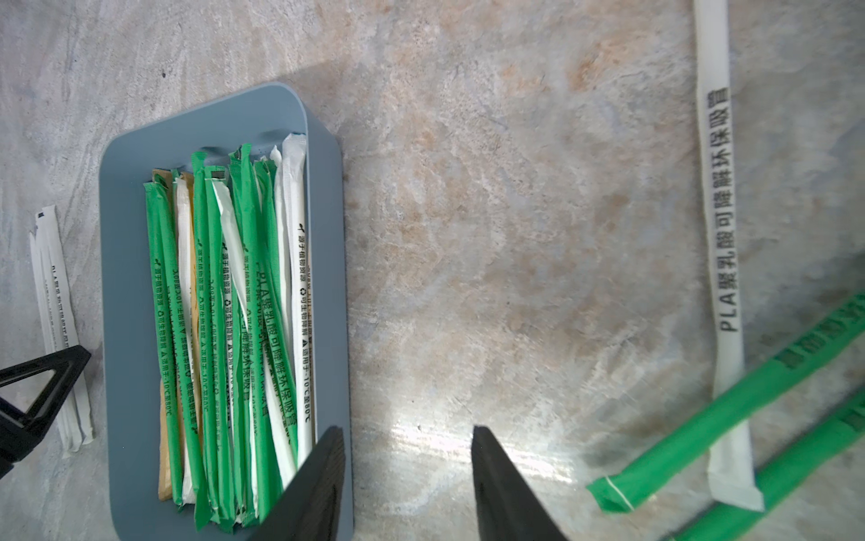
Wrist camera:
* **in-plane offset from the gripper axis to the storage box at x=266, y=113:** 3 in to the left / 3 in up
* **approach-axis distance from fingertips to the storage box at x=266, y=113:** 5 in
